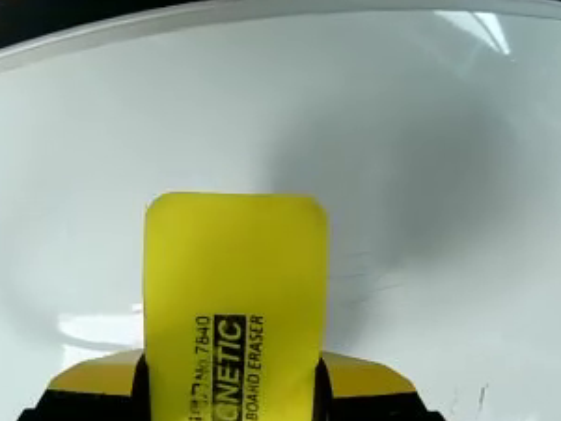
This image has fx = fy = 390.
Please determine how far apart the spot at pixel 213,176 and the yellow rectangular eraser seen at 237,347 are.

~114 mm.

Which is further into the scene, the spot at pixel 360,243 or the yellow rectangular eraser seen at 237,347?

The spot at pixel 360,243.

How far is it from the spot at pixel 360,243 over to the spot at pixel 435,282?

~47 mm.

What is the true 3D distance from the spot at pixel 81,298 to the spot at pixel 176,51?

~143 mm.

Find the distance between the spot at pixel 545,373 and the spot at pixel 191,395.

~230 mm.

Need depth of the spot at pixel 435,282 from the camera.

~194 mm.

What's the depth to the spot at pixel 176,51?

~193 mm.

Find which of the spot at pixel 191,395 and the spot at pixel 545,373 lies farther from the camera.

The spot at pixel 545,373.

